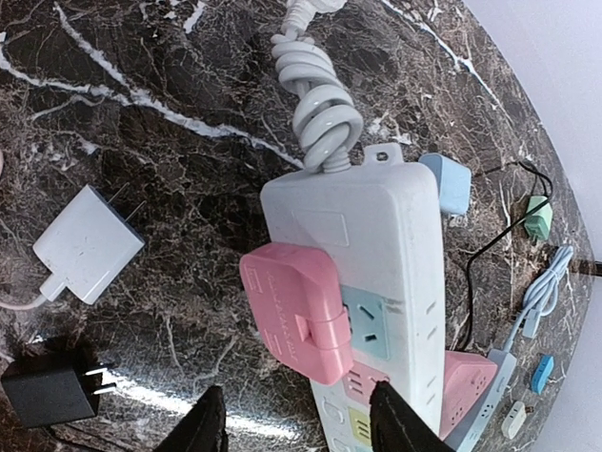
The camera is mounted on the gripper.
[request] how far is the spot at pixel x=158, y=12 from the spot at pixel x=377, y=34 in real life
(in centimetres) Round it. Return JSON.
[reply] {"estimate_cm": 17}
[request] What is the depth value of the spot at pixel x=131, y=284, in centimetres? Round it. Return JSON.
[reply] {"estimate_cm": 16}
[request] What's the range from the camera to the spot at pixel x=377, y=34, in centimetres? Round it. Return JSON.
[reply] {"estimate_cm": 23}
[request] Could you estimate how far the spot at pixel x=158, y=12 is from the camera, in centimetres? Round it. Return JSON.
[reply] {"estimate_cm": 16}
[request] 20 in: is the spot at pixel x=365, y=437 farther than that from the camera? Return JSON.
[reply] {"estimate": false}
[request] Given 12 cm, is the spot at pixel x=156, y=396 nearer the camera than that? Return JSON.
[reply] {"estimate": false}
